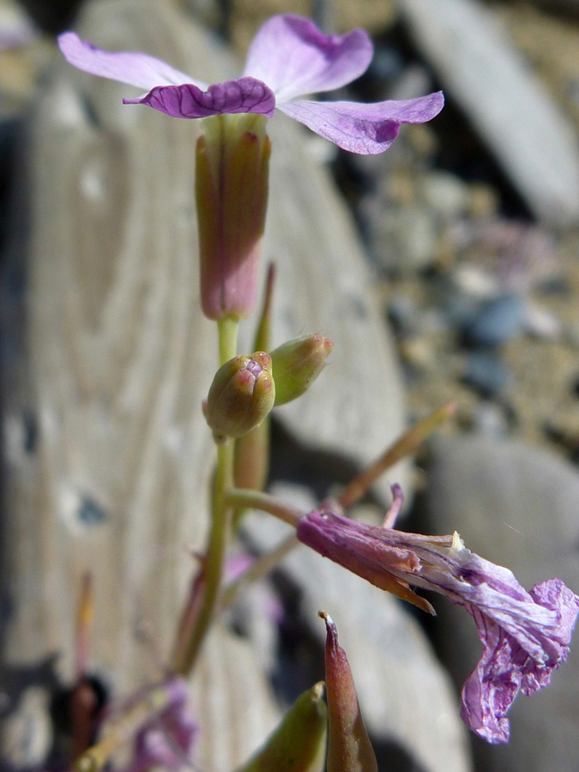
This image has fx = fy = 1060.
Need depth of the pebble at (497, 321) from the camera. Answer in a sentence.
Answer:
It's about 142 millimeters away.
